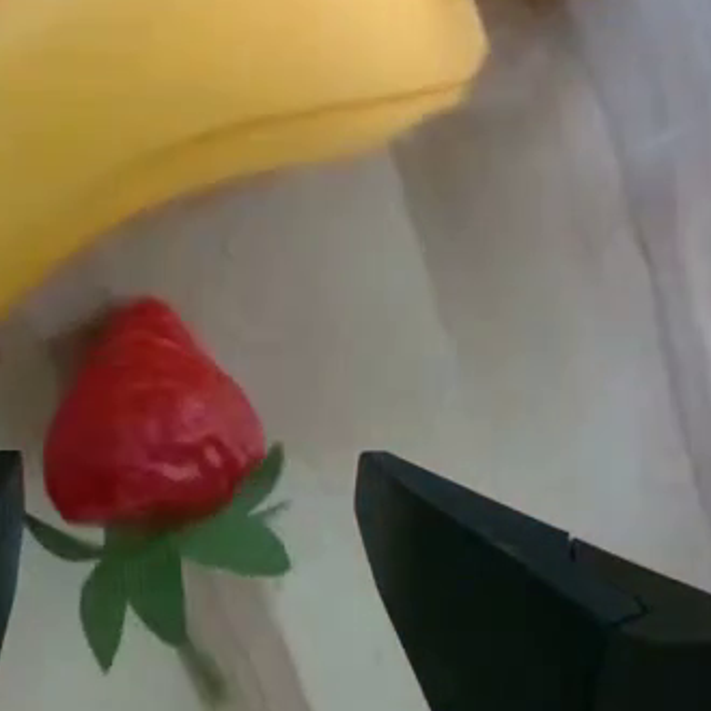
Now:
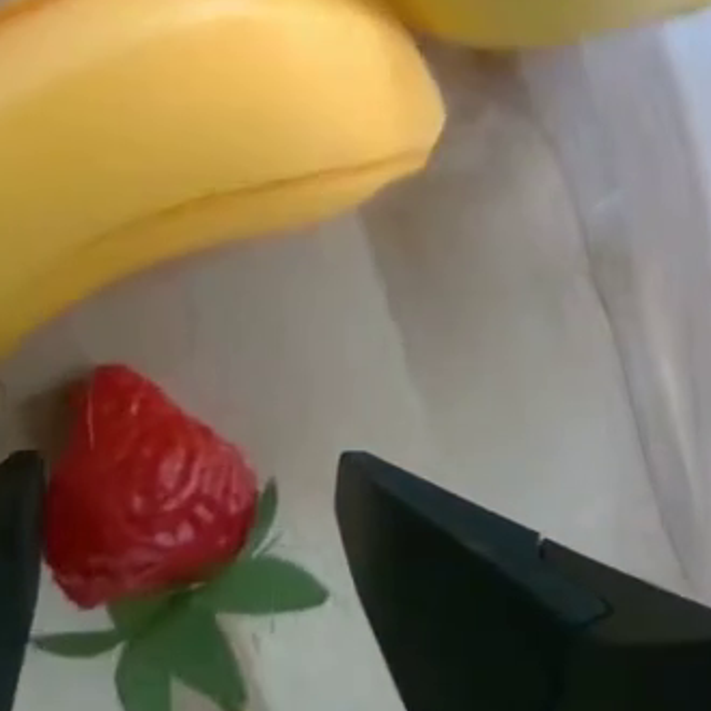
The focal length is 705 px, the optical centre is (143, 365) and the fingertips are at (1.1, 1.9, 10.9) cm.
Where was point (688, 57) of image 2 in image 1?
out of view
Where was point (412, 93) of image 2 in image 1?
[451, 19]
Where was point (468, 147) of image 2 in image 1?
[510, 89]
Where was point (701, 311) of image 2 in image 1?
out of view
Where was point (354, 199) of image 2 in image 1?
[387, 132]
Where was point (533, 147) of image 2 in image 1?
[577, 87]
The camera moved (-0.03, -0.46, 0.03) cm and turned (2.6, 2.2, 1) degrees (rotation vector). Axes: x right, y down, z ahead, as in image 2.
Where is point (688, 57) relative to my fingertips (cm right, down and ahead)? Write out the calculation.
Same point in image 1: out of view, so can't triangulate
Estimated depth ~ 11.7 cm
Right of the camera ~ 9.2 cm
Down from the camera ~ -5.2 cm
Offset = (right, down, depth) - fingertips = (9.2, -5.2, 11.7) - (1.1, 1.9, 10.9) = (8.1, -7.1, 0.8) cm
Between the fingers? no
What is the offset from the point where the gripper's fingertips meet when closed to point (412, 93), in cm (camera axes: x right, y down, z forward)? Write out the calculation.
Same point in image 1: (451, 19)
Lens distortion: small
Corrected for the turn = (451, 19) rotated by (-2.6, -2.2, -1) degrees = (408, 58)
Parallax in y = 58 - 93 = -35 px
Pixels from centre = 58 - 365 = -307 px
Depth = (focal length * move down - pixels from centre * move ahead) / parallax = (705 * (-0.46) - (-307) * 0.03) / (-35) = (-324.3 - (-9.21)) / (-35) = -315.09 / (-35) = 9.0 cm
Right of the camera = (x - centre x) * depth / focal length = (412 - 143) * 9.0 / 705 = 3.4 cm
Down from the camera = (y - centre y) * depth / focal length = (93 - 365) * 9.0 / 705 = -3.5 cm
Offset = (right, down, depth) - fingertips = (3.4, -3.5, 9.0) - (1.1, 1.9, 10.9) = (2.3, -5.4, -1.9) cm
Between the fingers? no
